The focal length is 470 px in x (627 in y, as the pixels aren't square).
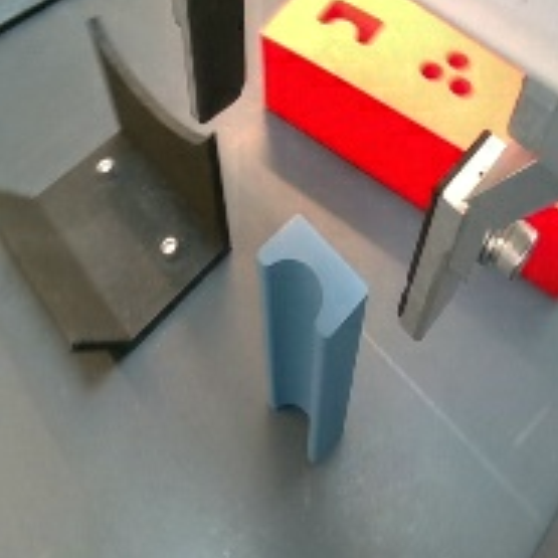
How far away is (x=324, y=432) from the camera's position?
0.223 metres

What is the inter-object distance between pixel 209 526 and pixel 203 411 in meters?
0.046

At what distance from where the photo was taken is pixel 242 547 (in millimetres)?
227

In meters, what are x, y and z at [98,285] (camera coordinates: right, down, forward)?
(-0.111, 0.003, 0.288)

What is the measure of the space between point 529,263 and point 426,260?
20.0 centimetres

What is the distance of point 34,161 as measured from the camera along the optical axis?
0.347 metres

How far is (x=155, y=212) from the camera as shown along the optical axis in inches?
12.30

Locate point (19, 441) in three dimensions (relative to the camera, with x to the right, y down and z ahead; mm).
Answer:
(-141, 66, 253)

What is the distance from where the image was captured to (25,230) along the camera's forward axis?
284 mm

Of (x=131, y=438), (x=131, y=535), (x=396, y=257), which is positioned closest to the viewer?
(x=131, y=535)

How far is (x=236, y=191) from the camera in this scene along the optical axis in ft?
1.077

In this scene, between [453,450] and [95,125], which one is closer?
[453,450]

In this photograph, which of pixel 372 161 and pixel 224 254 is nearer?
pixel 224 254

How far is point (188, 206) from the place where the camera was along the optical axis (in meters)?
0.311

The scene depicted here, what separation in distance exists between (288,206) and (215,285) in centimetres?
6.6

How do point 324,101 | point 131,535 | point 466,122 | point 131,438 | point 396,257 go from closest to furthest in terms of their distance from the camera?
point 131,535
point 131,438
point 466,122
point 396,257
point 324,101

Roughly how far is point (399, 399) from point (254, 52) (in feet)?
0.827

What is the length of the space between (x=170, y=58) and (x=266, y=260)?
0.889ft

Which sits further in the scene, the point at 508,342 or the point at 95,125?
the point at 95,125

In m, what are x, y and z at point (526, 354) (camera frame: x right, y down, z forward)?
(0.141, 0.032, 0.268)

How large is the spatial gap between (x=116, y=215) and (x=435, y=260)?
0.813ft

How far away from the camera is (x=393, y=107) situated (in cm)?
28.7

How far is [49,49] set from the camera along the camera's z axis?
0.406 meters
